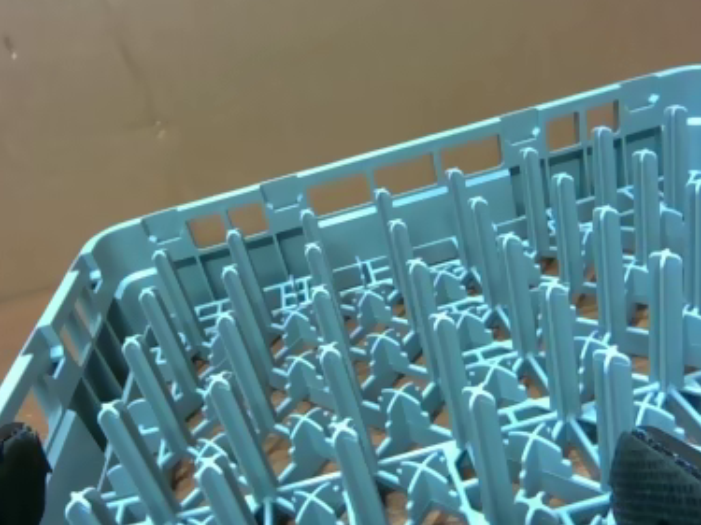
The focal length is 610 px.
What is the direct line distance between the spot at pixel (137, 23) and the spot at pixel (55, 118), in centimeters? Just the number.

12

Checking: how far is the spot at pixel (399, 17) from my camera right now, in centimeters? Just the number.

54

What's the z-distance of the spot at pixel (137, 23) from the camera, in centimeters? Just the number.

53

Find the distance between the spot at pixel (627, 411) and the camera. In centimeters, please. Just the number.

26

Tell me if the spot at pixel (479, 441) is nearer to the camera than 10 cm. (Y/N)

N

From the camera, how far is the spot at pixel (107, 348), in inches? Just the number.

16

